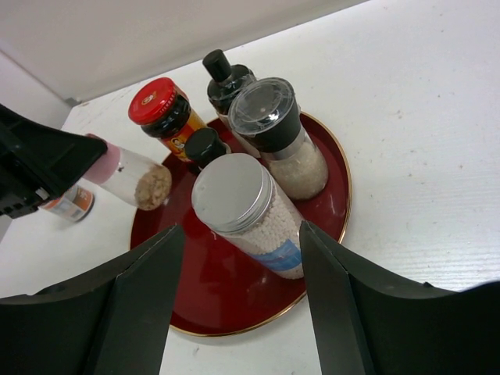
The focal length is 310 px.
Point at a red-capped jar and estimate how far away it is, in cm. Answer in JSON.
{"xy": [160, 108], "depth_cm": 33.4}
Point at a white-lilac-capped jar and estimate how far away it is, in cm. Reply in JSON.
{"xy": [238, 201], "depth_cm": 20.3}
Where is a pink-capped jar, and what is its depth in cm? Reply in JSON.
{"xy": [129, 175], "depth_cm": 33.2}
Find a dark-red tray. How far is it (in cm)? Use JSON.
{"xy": [228, 294], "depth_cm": 33.9}
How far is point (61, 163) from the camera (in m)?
0.268
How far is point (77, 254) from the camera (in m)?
0.499
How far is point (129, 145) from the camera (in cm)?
58.6
